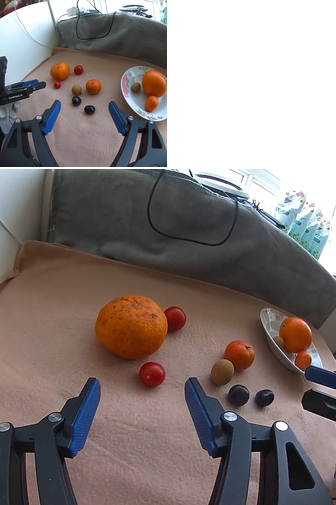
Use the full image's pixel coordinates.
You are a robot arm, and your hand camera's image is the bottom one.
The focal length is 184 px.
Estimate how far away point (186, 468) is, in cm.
11.6
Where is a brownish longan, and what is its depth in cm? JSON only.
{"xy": [222, 372], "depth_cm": 17.7}
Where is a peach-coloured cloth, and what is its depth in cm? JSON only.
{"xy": [27, 344], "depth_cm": 16.6}
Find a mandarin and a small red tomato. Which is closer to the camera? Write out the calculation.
Mandarin: pixel (239, 354), depth ≈ 19.7 cm
Small red tomato: pixel (152, 374), depth ≈ 16.4 cm
Depths: 16.4 < 19.7
Answer: small red tomato
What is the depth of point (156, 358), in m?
0.200
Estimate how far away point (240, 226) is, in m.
0.260
